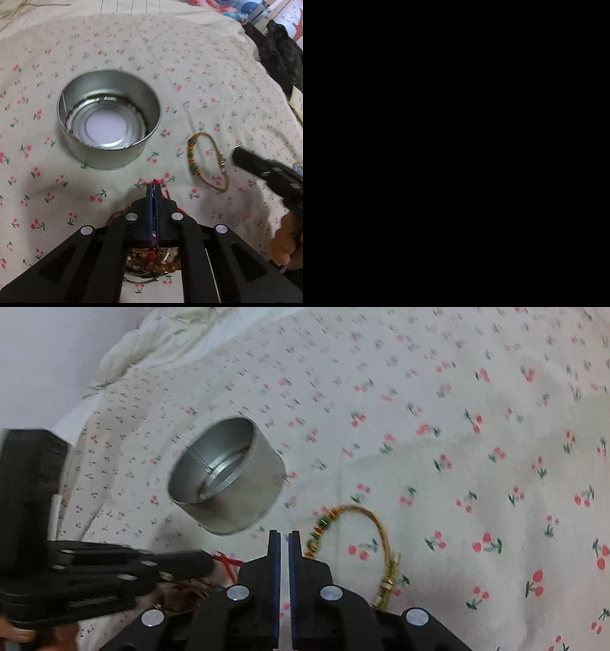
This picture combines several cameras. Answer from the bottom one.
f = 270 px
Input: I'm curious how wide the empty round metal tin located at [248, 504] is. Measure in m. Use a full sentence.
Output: In reality, the empty round metal tin located at [248, 504] is 0.094 metres wide.
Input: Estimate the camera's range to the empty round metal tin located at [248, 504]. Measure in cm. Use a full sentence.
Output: The camera is separated from the empty round metal tin located at [248, 504] by 22.8 centimetres.
